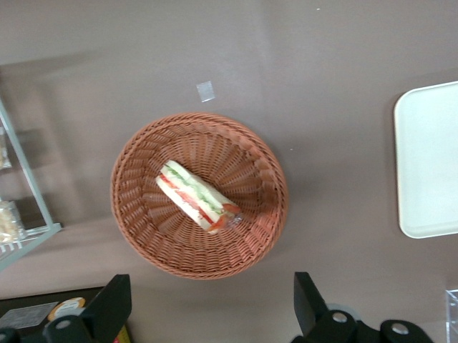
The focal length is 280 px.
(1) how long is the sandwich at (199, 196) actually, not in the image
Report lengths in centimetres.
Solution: 14.5
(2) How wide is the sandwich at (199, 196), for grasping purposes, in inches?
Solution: 2.4
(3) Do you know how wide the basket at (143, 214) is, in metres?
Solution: 0.293
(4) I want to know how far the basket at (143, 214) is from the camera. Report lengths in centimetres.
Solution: 50.3
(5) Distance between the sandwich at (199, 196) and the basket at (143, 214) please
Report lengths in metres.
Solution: 0.130
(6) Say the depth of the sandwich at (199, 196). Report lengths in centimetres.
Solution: 44.2
